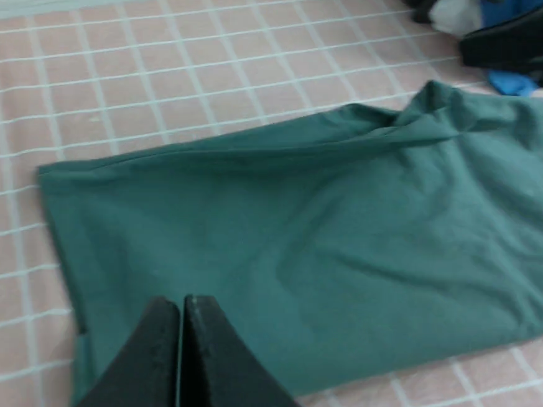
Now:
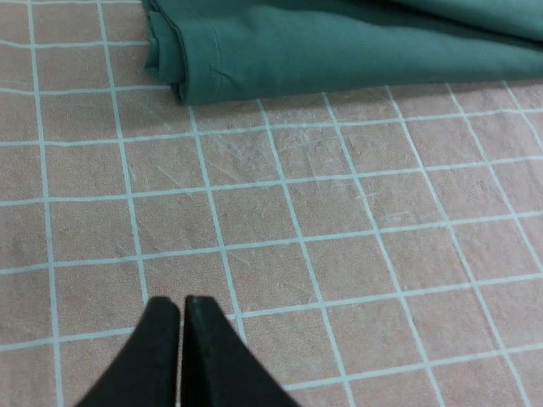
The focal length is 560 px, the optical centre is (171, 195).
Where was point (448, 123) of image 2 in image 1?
[520, 392]
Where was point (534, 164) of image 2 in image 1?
out of view
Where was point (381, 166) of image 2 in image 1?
out of view
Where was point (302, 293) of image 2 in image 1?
out of view
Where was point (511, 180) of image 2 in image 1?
out of view
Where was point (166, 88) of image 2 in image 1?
hidden
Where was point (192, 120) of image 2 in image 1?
out of view
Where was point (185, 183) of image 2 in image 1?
out of view
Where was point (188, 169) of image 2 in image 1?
out of view
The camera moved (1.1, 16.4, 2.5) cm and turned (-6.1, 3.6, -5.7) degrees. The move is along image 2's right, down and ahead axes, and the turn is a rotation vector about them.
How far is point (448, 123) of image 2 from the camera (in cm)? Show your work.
In image 1: (520, 392)
Lens distortion: small
Without the rotation = (520, 392) rotated by (6.1, -3.6, 5.7) degrees = (446, 351)
Disparity in y = 351 - 123 = 228 px
Pixels from centre = 351 - 195 = 156 px
Depth = (focal length * move down - pixels from centre * move ahead) / disparity = (560 * 16.4 - 156 * 2.5) / 228 = (9184 - 390) / 228 = 8794 / 228 = 38.6 cm
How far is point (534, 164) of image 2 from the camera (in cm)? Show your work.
In image 1: out of view, so can't triangulate
Depth ≈ 38.1 cm
